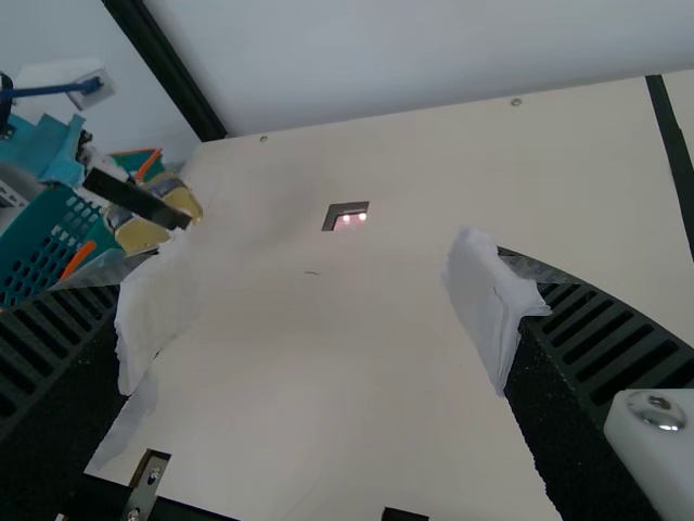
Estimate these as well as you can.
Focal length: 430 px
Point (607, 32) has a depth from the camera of 22.7 inches.
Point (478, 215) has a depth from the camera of 20.4 inches.
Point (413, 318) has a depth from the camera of 18.4 inches.
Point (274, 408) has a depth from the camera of 18.1 inches.
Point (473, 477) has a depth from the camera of 14.1 inches.
